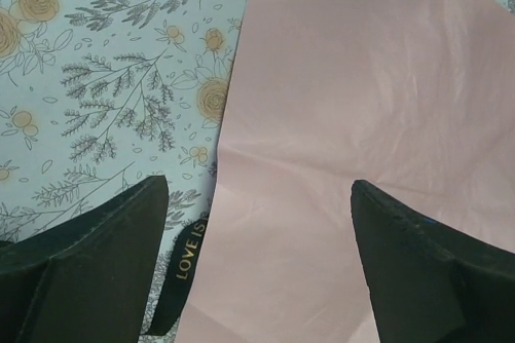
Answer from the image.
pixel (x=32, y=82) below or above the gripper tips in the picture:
above
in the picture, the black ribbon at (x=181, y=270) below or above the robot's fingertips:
below
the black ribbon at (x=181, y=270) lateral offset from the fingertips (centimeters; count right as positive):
-6.9
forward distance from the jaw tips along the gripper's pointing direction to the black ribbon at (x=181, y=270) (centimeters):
5.4
